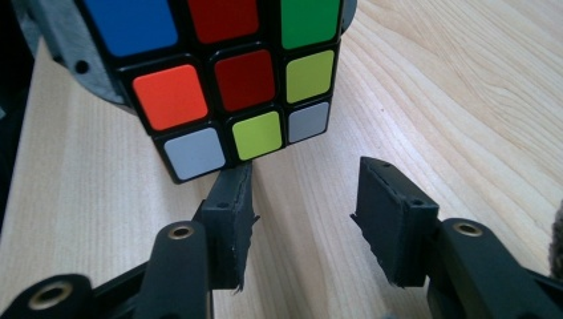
1. Guess how far the cube at pixel 226,73 is from the lens. Tell me briefly.
The depth of the cube at pixel 226,73 is 0.08 m.
2. Say which is nearer to the lens: the spot at pixel 291,124 or the spot at pixel 57,80. Answer in a sentence.
For the spot at pixel 291,124 versus the spot at pixel 57,80, closer to the camera is the spot at pixel 291,124.
3. The spot at pixel 491,36 nearer to the lens than the spot at pixel 438,112? Yes or no?
no
4. In this image, is the spot at pixel 206,218 over 0.05 m away from the camera? Yes or no?
yes
5. What's the z-distance of the spot at pixel 44,239 from the camera? Answer in a sentence.
Seen from the camera, the spot at pixel 44,239 lies at a depth of 0.12 m.
6. Does the spot at pixel 499,198 fall at a range of less than 0.3 m from the camera? Yes or no?
yes
